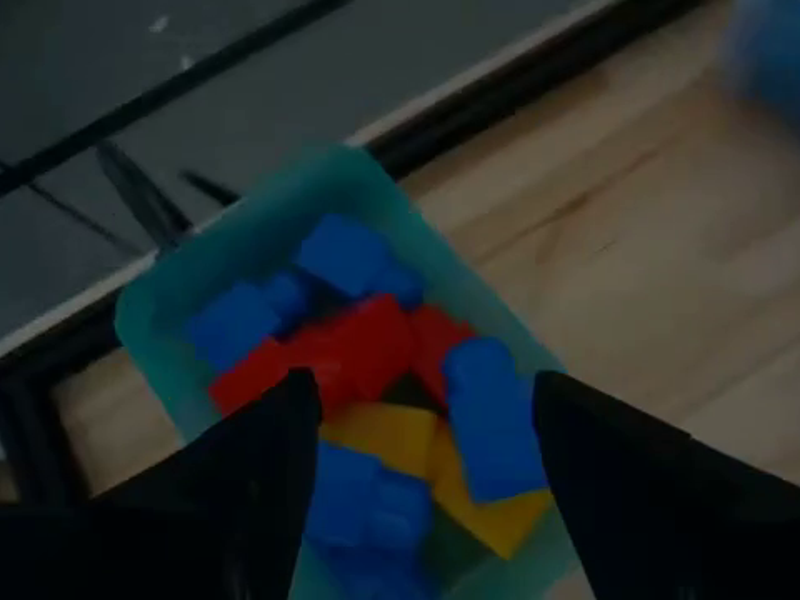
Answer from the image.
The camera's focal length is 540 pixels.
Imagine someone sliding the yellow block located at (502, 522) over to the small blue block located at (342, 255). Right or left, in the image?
left

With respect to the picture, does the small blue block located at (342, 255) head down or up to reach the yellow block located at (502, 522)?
down

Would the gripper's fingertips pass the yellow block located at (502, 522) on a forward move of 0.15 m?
yep

